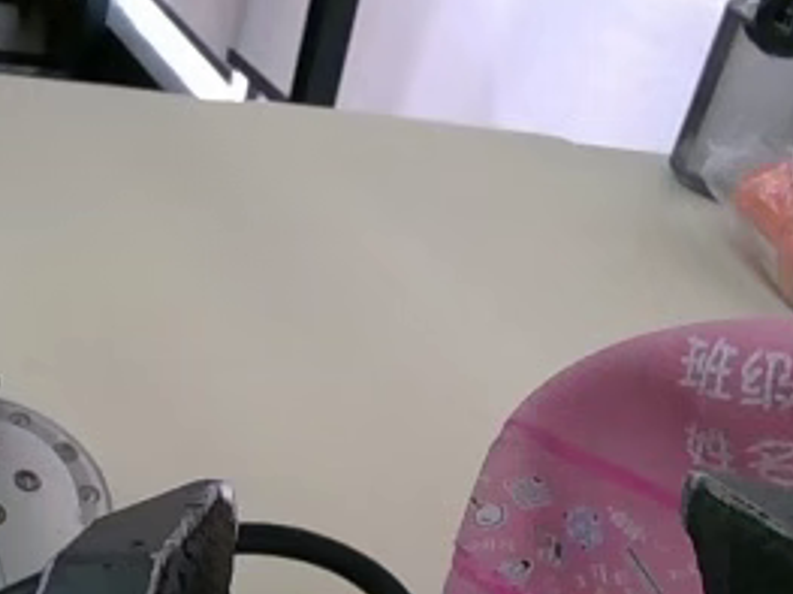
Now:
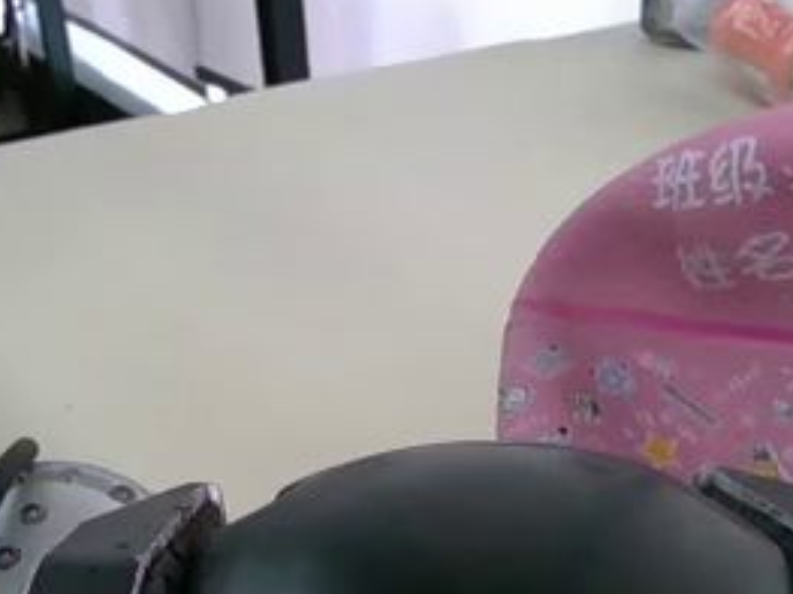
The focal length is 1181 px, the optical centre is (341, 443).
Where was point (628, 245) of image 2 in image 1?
[631, 404]
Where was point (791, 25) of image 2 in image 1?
out of view
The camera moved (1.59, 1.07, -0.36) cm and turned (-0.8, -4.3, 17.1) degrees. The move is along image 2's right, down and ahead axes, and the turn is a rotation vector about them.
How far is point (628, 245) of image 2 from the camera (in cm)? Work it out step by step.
Same point in image 1: (631, 404)
Lens distortion: small
Without the rotation = (631, 404) rotated by (0.8, 4.3, -17.1) degrees = (698, 288)
Disparity in x = 698 − 628 = 70 px
Pixels from centre = 698 − 341 = 357 px
Depth = (focal length × move right − pixels from centre × move ahead) / disparity = (1181 × 1.59 − 357 × (-0.36)) / 70 = (1877.79 − (-128.52)) / 70 = 2006.31 / 70 = 28.7 cm
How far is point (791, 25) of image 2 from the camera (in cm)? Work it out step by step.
Same point in image 1: out of view, so can't triangulate
Depth ≈ 65.7 cm
